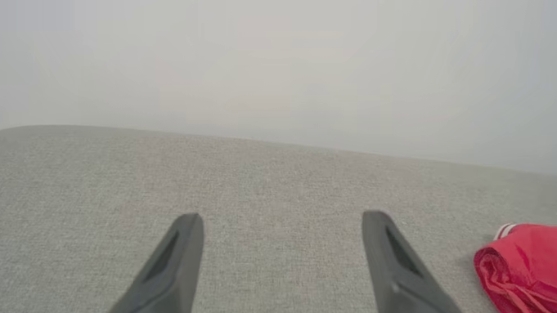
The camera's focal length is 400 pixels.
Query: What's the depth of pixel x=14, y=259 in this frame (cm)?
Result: 27.5 cm
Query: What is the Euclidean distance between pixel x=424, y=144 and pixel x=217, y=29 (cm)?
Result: 41.1 cm
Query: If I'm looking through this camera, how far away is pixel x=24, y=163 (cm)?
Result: 39.5 cm
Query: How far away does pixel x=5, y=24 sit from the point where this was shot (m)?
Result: 0.578 m
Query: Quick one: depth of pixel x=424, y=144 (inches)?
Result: 28.2 in
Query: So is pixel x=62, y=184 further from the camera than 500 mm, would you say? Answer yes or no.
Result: no
